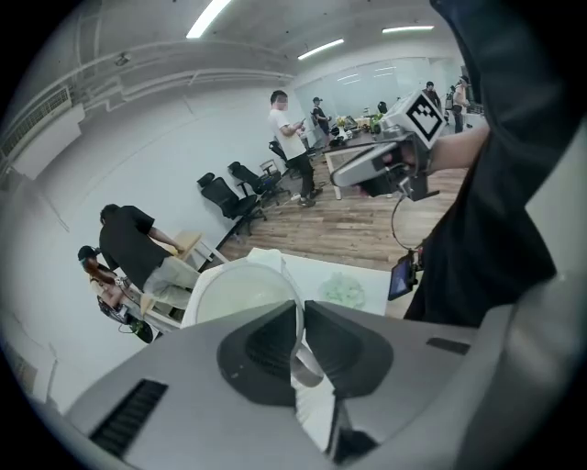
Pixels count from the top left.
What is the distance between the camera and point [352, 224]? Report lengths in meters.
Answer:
1.63
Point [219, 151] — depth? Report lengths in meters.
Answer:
2.22
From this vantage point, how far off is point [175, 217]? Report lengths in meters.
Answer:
1.74
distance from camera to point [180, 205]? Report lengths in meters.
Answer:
1.78
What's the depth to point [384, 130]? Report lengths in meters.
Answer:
0.17
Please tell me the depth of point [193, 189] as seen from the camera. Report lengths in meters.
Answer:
1.94
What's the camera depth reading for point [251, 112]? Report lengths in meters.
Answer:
2.65
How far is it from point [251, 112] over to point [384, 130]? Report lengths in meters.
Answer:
3.94
